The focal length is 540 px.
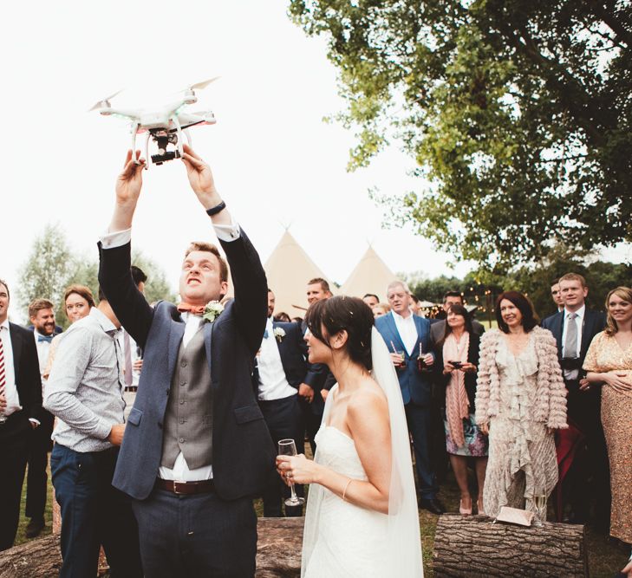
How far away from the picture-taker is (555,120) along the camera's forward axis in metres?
9.36

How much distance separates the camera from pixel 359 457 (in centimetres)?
246

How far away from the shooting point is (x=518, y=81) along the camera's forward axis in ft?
31.2

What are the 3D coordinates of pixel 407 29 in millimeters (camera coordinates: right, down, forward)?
(1705, -4871, 10180)

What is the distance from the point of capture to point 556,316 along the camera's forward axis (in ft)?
19.2

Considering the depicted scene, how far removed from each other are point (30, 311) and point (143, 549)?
581 cm

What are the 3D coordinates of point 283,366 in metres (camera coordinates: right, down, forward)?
(-0.35, 0.83, 5.88)

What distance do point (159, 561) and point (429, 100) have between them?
33.2ft

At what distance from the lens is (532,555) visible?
3650mm

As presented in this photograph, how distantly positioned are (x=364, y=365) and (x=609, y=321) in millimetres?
3348

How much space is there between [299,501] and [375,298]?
751 centimetres

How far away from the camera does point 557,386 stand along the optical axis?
191 inches

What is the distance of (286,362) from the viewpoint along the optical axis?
19.4ft

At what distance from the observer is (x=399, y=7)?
402 inches

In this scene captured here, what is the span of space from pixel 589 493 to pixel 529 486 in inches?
49.5

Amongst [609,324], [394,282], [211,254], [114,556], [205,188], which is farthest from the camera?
[394,282]

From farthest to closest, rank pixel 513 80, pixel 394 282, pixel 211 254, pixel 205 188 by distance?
pixel 513 80
pixel 394 282
pixel 211 254
pixel 205 188

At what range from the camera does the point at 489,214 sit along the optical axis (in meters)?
9.66

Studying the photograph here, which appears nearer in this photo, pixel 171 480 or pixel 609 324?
pixel 171 480

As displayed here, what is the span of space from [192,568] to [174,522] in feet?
0.66

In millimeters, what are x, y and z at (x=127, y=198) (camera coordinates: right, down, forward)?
(-735, -351, 2115)

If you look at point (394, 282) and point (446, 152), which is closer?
point (394, 282)

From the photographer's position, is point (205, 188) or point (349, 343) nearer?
point (205, 188)
